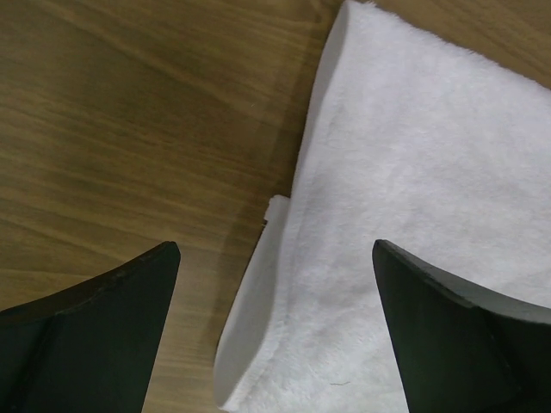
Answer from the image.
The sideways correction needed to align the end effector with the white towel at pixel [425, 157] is 93 mm to the right.
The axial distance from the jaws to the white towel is 69 mm.
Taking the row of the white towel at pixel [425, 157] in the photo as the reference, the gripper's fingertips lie below it.
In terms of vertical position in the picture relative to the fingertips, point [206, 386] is further down.
